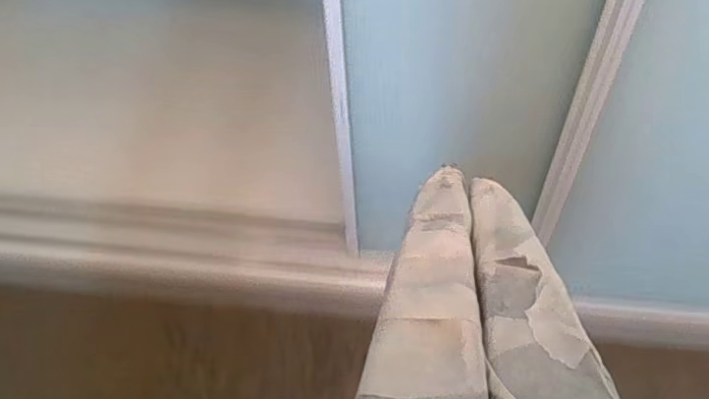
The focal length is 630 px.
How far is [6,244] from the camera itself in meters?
0.90

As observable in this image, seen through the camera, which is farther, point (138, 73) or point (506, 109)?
point (138, 73)

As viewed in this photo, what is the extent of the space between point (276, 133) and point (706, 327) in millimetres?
686

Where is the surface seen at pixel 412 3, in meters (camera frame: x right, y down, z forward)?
(0.050, -0.163, 0.531)

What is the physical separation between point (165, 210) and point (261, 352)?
0.25 m

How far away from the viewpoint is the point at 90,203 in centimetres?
93.7

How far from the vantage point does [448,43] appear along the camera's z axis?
559 mm

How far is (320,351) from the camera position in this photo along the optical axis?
871 mm

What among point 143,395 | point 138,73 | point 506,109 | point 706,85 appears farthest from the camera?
point 138,73

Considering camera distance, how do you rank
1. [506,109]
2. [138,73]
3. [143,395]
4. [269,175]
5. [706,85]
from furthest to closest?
[138,73], [269,175], [143,395], [506,109], [706,85]

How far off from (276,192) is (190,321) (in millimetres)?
221

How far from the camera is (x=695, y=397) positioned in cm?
82.2

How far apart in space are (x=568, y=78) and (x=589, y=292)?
13.04 inches

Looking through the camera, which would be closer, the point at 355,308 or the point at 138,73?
the point at 355,308

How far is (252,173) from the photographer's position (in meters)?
0.96

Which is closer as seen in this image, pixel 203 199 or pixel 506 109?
pixel 506 109

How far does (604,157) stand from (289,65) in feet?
2.12

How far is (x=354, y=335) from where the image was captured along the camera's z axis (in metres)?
0.88

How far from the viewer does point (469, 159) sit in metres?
0.67

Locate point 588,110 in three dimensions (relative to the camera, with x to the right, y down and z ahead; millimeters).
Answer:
(205, -78, 539)

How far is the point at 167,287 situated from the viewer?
2.962ft

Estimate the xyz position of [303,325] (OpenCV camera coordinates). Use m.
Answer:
(-0.070, 0.179, 0.894)

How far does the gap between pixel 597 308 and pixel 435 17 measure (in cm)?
46.8
